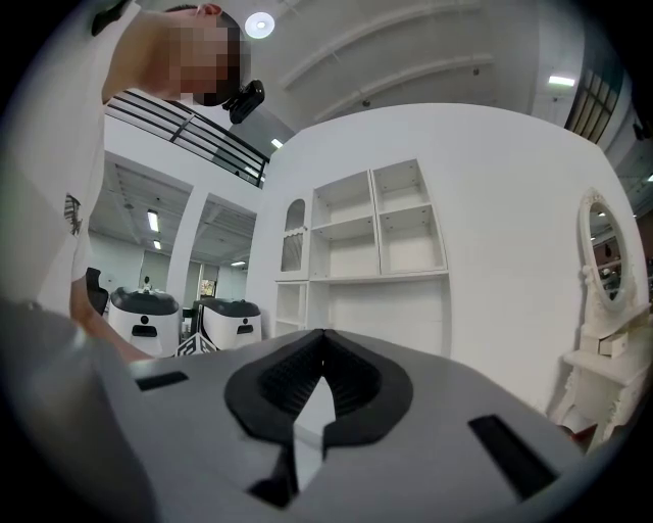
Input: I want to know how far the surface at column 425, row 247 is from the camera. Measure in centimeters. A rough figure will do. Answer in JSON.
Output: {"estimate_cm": 79}
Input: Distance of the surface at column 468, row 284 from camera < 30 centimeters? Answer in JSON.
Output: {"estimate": false}
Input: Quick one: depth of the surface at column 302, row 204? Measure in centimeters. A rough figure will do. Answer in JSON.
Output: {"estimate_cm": 104}
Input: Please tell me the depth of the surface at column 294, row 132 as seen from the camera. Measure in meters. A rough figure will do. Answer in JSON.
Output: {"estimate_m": 3.18}
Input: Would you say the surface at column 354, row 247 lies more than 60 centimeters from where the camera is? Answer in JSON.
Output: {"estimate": true}
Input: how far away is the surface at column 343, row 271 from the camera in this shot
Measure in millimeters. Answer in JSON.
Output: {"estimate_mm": 1038}
